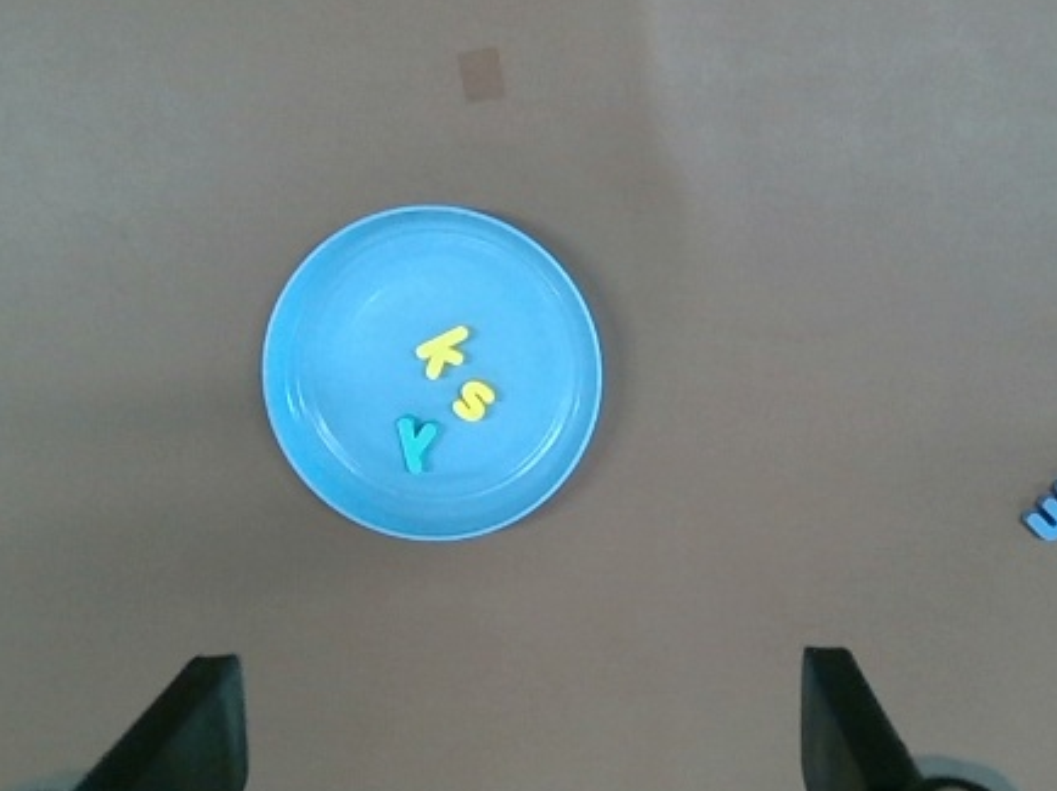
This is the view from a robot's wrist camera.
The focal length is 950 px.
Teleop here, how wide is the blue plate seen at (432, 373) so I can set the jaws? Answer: About 7.7in, judging by the image.
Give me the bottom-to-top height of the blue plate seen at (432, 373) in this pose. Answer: It stands 0.8in high.
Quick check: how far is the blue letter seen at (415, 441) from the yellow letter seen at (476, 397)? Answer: approx 1.8in
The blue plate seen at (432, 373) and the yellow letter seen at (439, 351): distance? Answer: approx 0.6in
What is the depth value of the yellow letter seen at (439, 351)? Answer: Maybe 22.2in.
